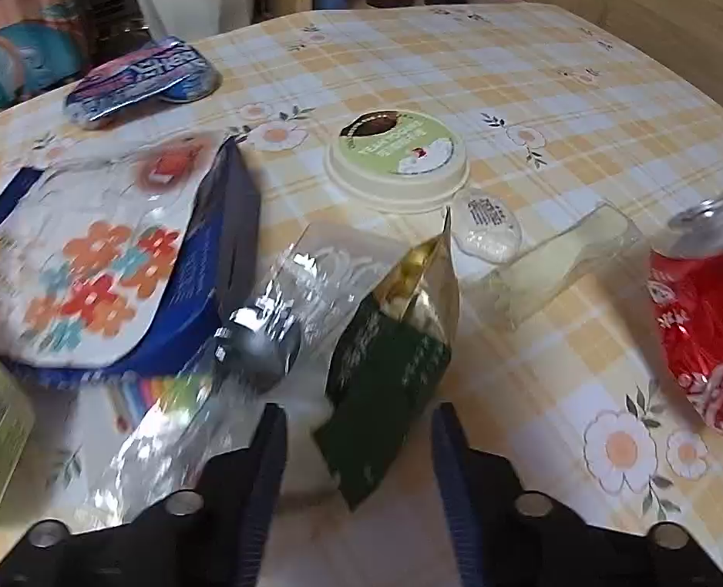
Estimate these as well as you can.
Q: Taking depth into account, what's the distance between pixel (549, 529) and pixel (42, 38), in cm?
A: Approx. 51.6 cm.
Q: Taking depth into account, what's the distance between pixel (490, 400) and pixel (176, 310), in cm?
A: Approx. 13.0 cm.
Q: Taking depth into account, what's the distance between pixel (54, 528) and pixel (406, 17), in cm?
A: Approx. 54.7 cm.
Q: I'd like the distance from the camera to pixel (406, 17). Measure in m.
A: Approx. 0.468 m.
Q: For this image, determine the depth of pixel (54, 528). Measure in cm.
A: Approx. 6.1 cm.
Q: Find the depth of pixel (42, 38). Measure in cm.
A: Approx. 33.2 cm.
